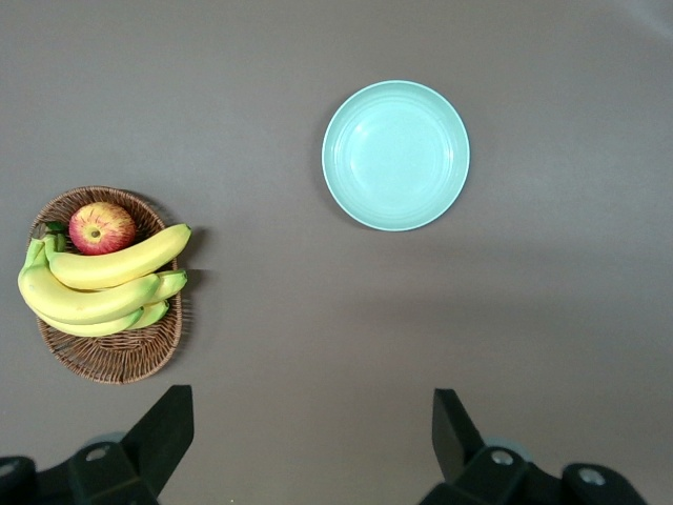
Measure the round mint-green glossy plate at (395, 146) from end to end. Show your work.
Actual span ≈ 19.8 cm
Opposite edges: (343, 208), (448, 102)
Span in pixels = sqrt((448 - 343)^2 + (208 - 102)^2) = 149 px
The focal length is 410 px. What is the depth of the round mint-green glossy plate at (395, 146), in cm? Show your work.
Distance from the camera = focal length * actual span / span in pixels = 410 * 19.8 / 149 = 54.5 cm
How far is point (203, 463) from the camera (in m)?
0.63
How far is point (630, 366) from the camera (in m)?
0.62
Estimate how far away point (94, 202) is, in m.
0.52
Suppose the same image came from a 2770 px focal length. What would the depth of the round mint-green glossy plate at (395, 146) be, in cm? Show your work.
Distance from the camera = focal length * actual span / span in pixels = 2770 * 19.8 / 149 = 368.1 cm
